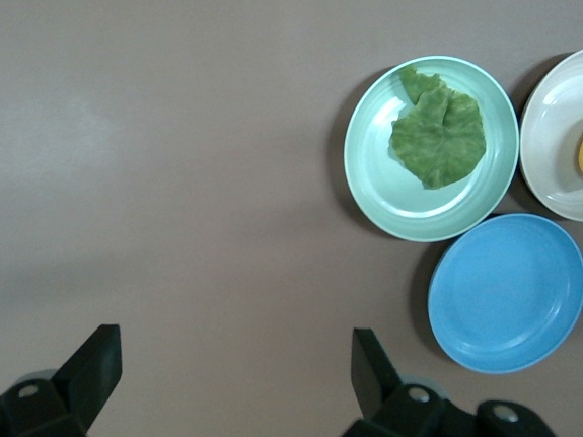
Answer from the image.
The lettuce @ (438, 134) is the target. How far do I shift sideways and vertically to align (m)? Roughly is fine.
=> Move 0.20m right and 0.11m up to align with the lettuce @ (438, 134).
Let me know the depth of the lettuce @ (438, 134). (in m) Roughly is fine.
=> Somewhere near 0.42m.
